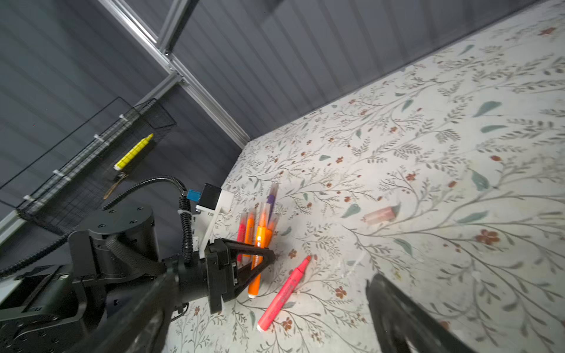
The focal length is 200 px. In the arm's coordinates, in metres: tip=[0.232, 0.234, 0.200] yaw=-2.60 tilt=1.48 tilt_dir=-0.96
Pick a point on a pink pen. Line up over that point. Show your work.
Pink pen: pixel (271, 311)
Where the gripper would land: below the image
Gap right in the image ~ -0.144 m
Gap up in the image ~ 0.087 m
Image right, in the arm's axes = (cos(yaw), sin(yaw)) = (cos(-2.60), sin(-2.60)) = (-0.857, -0.516)
Image up, in the arm's axes = (-sin(yaw), cos(yaw)) = (0.516, -0.857)
Move = gap right * image right + gap up * image up = -0.144 * (-0.857, -0.516) + 0.087 * (0.516, -0.857) = (0.168, 0.000) m
Target = tip + move = (0.232, 0.234) + (0.168, 0.000) = (0.400, 0.234) m
Distance to move = sqrt(0.168**2 + 0.000**2) = 0.168 m
Already lined up (within 0.02 m)? 0.168 >= 0.02, so no
